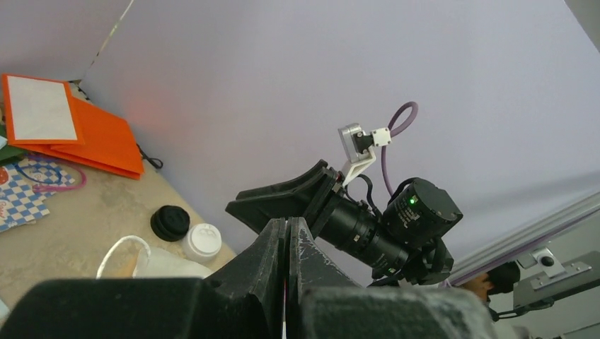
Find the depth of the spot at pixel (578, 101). approx. 23.8 inches
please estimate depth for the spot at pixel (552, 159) approx. 25.6 inches
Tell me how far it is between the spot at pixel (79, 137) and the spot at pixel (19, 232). approx. 7.8 inches
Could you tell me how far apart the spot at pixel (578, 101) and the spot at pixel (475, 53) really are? approx. 8.9 inches
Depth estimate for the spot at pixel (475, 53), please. approx. 24.3 inches
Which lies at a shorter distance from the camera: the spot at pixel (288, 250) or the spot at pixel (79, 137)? the spot at pixel (288, 250)
